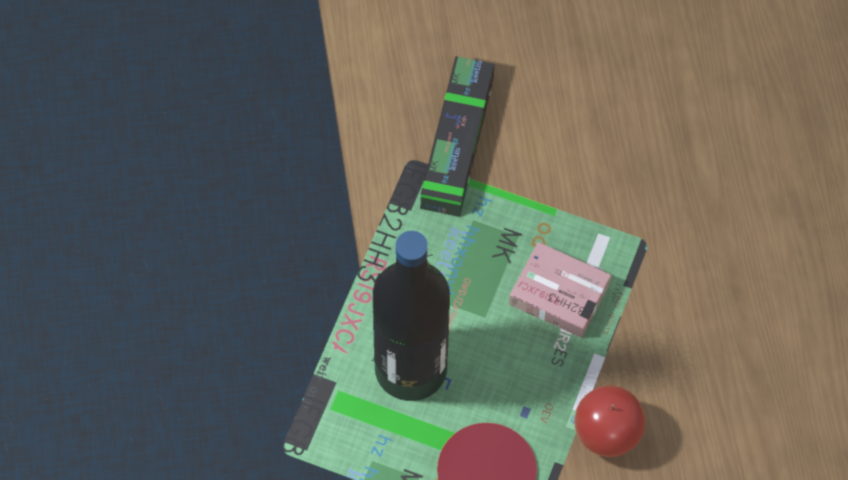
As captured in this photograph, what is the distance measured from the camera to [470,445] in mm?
2632

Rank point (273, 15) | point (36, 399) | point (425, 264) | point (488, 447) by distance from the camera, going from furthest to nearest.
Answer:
1. point (273, 15)
2. point (36, 399)
3. point (488, 447)
4. point (425, 264)

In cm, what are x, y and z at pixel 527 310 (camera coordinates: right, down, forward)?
(10.8, 7.4, 269.2)

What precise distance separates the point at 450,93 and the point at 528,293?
244 millimetres

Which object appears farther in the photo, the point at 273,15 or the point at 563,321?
the point at 273,15

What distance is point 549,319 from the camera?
2.685 m

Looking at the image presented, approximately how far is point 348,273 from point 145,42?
454 mm

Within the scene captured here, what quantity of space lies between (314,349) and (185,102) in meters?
0.411

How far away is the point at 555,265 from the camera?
2694 mm

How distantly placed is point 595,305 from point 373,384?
24.5cm

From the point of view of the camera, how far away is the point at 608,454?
8.523 feet

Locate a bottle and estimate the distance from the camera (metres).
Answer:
[411,322], 2.481 metres

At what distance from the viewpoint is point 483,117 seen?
2.783 meters

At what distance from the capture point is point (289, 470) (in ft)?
10.846

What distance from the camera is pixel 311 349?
3.378 metres

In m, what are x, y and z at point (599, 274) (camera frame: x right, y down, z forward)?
(0.184, 0.036, 2.690)

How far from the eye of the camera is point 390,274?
2.469 m

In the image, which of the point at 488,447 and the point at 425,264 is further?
the point at 488,447
